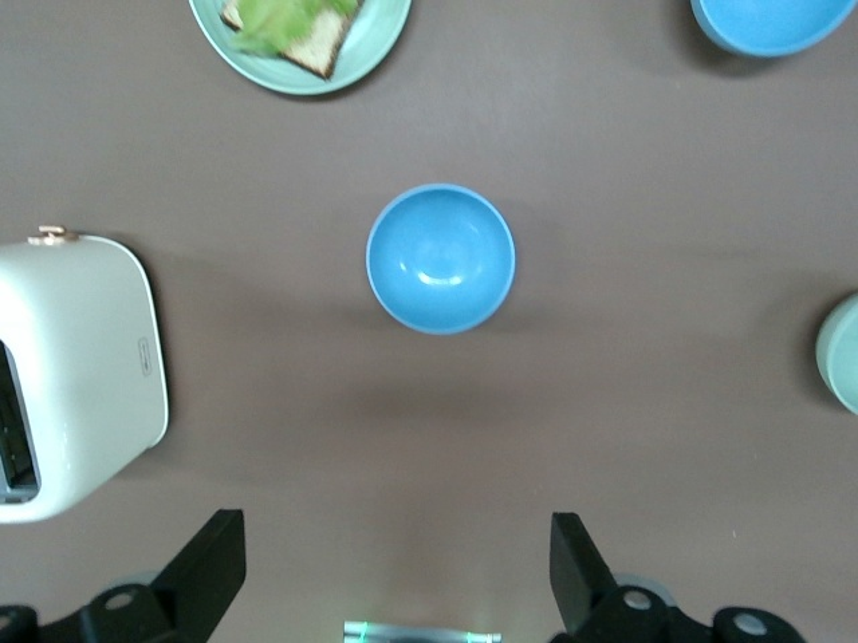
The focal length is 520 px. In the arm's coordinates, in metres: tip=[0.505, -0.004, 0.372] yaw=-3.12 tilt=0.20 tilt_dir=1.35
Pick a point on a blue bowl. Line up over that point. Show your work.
Blue bowl: pixel (439, 247)
Spot straight below the gripper: (440, 288)
Gap right in the picture ≈ 0.000 m
Gap up in the picture ≈ 0.040 m
Picture right, in the arm's axes = (cos(yaw), sin(yaw)) = (cos(-3.12), sin(-3.12)) = (-1.000, -0.022)
Picture up, in the arm's axes = (-sin(yaw), cos(yaw)) = (0.022, -1.000)
Move = gap right × picture right + gap up × picture up = 0.000 × (-1.000, -0.022) + 0.040 × (0.022, -1.000) = (0.001, -0.040) m
Goal = tip + move = (0.505, -0.004) + (0.001, -0.040) = (0.506, -0.044) m
Distance to move = √(0.001² + (-0.040)²) = 0.040 m
Lined up already (within 0.02 m)? 0.040 ≥ 0.02, so no
